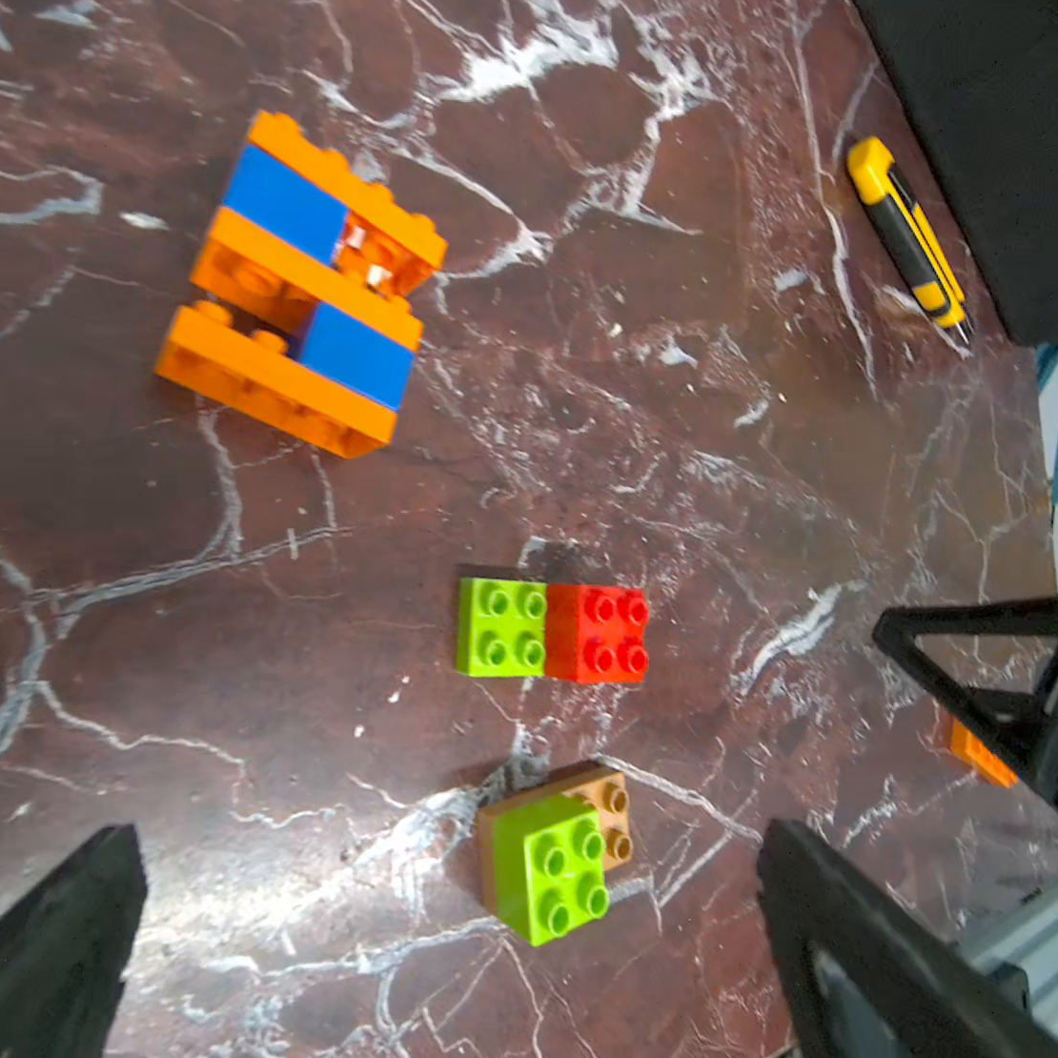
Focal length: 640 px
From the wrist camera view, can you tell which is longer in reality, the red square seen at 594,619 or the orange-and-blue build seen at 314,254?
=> orange-and-blue build
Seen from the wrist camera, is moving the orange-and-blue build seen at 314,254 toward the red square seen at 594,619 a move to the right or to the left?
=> right
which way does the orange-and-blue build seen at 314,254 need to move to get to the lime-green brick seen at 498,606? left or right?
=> right
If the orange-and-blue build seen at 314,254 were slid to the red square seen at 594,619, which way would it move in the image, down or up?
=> down
